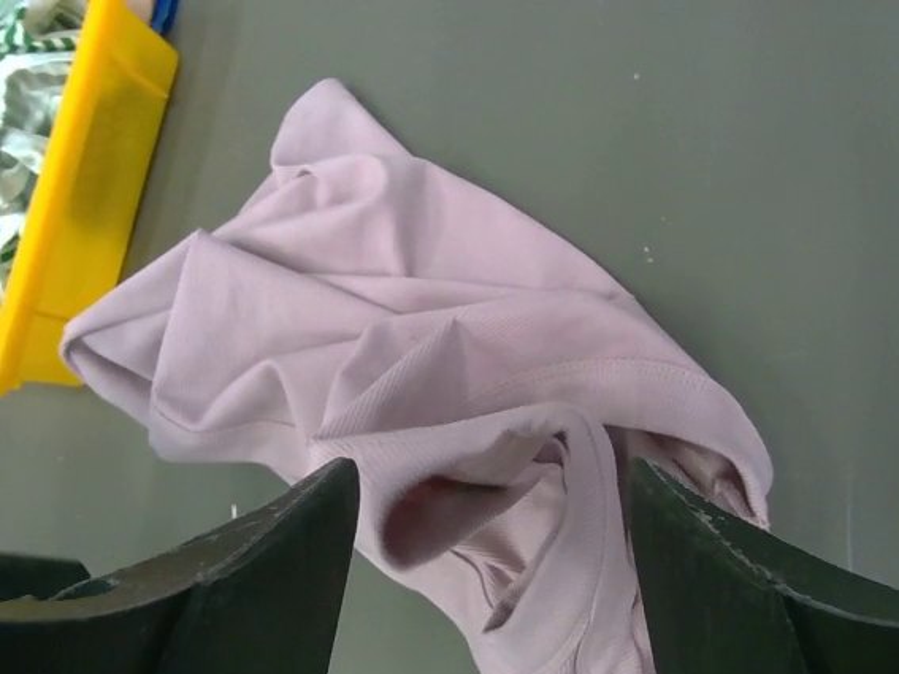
**Determine the axial distance between the fingertips and the green-and-white striped cloth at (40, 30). Report lengths in inches. Round it. Reply in plain English.**
That'd be 12 in.

**If I wanted my jaws lined up with the green-and-white striped cloth, how far would I slide sideways? Report lengths in inches. Round it. Reply in plain English.**
Around 10 in to the left.

**What is the Euclidean distance from the gripper fingertips to the fabric at (382, 316)? Report lengths in inches. Round it. Reply in plain English.**
Around 6 in to the fabric at (382, 316).

